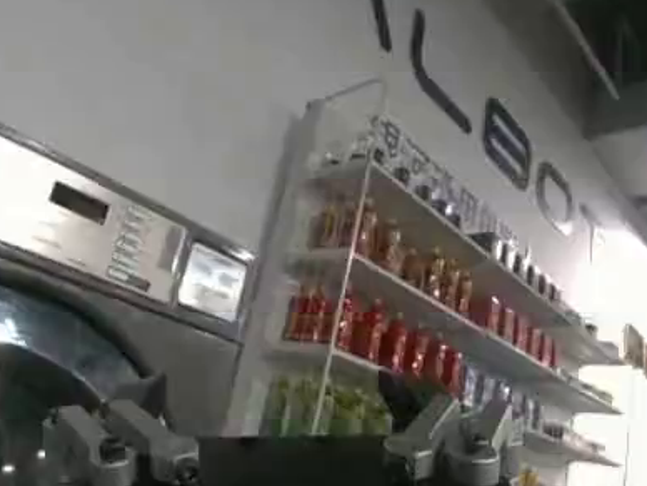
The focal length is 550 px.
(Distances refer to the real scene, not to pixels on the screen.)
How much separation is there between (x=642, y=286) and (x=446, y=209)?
4184mm

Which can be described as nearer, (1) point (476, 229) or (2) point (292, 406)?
(2) point (292, 406)

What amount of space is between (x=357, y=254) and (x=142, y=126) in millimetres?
791

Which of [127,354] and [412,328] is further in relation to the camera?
[412,328]

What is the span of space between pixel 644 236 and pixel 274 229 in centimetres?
494.7

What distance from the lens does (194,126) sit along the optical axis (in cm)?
178.7

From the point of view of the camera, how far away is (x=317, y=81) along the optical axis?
7.443 ft

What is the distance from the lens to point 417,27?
2.895 m

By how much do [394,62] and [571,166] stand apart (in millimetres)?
2327

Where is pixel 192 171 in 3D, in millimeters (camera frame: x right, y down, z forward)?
(-431, -233, 1772)

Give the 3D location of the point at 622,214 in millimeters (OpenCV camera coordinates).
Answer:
(2654, -249, 5325)

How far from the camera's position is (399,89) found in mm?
2727

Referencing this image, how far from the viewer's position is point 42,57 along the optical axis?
1.413 m

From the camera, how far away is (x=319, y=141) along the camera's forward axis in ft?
6.810

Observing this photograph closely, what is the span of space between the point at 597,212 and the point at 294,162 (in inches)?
141.76

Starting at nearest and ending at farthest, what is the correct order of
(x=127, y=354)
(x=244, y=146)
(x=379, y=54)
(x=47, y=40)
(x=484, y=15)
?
(x=127, y=354), (x=47, y=40), (x=244, y=146), (x=379, y=54), (x=484, y=15)

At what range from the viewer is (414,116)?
280.3 cm

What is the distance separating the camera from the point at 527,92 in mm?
3909

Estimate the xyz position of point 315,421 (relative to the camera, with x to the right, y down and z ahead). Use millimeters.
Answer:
(-29, 560, 1734)

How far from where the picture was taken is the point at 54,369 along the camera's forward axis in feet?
1.958

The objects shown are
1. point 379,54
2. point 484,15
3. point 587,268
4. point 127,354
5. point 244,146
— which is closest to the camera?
point 127,354

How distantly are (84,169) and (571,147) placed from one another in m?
4.459

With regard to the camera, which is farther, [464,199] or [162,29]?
[464,199]
